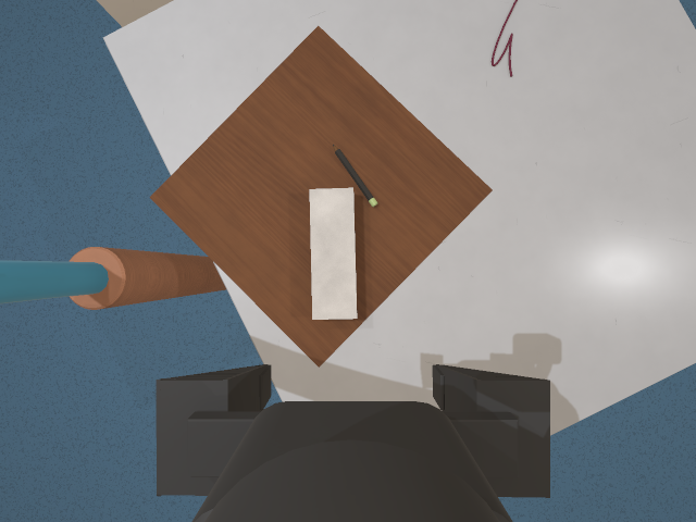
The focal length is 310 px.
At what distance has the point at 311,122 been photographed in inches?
18.23

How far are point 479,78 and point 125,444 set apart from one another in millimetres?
1738

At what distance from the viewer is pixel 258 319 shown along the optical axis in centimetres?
45.7

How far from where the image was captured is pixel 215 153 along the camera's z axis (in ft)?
1.528

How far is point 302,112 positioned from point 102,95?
4.655 feet

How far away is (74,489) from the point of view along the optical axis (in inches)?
51.51

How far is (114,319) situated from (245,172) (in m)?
1.254

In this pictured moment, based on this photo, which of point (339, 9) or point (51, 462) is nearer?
point (339, 9)

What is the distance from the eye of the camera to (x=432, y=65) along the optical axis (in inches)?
18.15

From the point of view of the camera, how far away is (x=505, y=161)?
1.489ft

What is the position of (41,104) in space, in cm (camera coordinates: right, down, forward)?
(-132.3, -67.5, 136.0)

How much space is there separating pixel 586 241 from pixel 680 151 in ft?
0.607

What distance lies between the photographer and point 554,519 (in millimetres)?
1252

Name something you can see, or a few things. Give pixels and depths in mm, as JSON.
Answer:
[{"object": "block", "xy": [333, 253], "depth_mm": 424}, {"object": "pencil", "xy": [355, 176], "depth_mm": 450}]

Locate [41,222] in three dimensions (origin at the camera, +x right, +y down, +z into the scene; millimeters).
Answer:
(-1309, -165, 1345)

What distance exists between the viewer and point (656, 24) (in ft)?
1.488

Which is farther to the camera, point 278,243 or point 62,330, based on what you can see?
point 62,330
